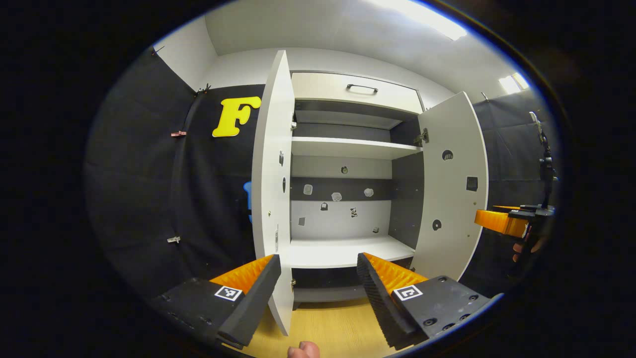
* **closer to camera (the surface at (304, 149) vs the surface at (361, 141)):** surface at (361, 141)
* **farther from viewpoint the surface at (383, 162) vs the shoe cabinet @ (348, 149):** surface at (383, 162)
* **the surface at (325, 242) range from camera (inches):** 25.6
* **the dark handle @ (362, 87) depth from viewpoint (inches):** 17.1
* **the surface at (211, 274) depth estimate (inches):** 26.5
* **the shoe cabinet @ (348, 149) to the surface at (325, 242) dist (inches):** 17.7
